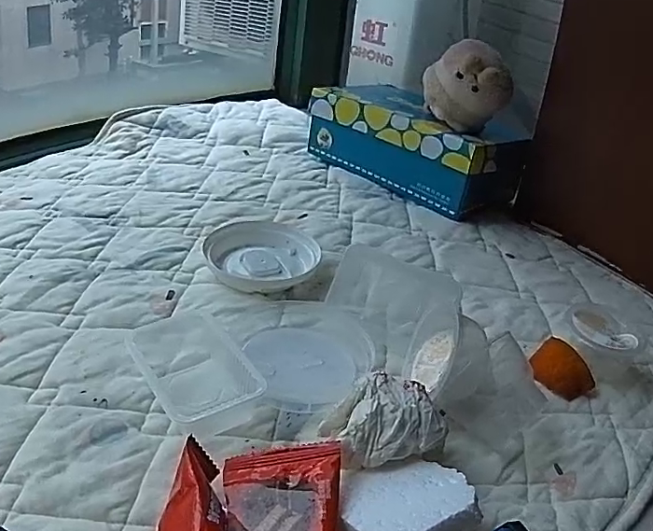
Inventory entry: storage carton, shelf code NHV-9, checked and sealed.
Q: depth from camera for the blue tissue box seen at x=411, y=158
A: 60.2 centimeters
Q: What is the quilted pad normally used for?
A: It is normally used to cover and cushion a surface such as a bed.
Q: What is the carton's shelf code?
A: NHV-9
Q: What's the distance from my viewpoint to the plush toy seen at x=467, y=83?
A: 54.2 centimeters
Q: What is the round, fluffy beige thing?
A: It is a small plush toy.
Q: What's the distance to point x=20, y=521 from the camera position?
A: 23.5 centimeters
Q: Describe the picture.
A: Empty plastic containers, red packets, a white foam block, crumpled material and an orange piece lie on a white quilted cover, with a plush toy on a blue patterned box near a window.
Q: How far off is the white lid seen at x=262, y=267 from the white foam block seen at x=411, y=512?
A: 26.0 centimeters
